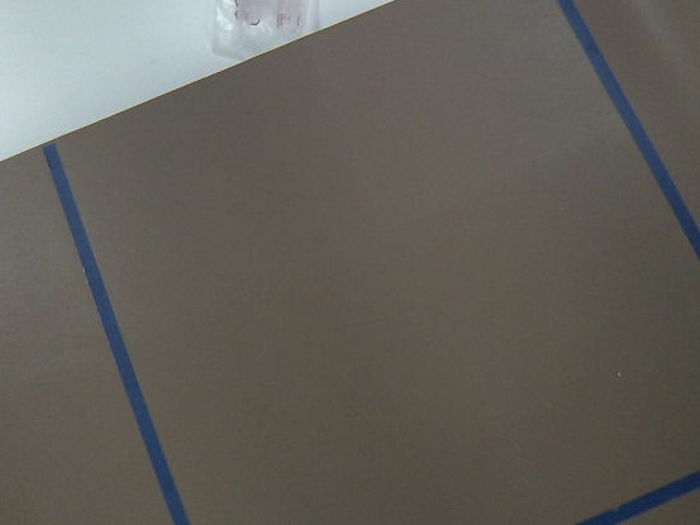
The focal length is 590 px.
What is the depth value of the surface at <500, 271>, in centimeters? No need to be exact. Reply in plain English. In this image, the depth of the surface at <500, 271> is roughly 41 centimeters.
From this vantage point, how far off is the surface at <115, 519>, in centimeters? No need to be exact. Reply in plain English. The distance from the camera to the surface at <115, 519> is 40 centimeters.
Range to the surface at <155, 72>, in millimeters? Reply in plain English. From the lens, the surface at <155, 72> is about 567 millimeters away.
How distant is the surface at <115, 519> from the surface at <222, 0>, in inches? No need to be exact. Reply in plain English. The surface at <222, 0> and the surface at <115, 519> are 18 inches apart.
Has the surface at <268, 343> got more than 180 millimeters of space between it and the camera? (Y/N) Y
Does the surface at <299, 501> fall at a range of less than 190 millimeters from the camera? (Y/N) N
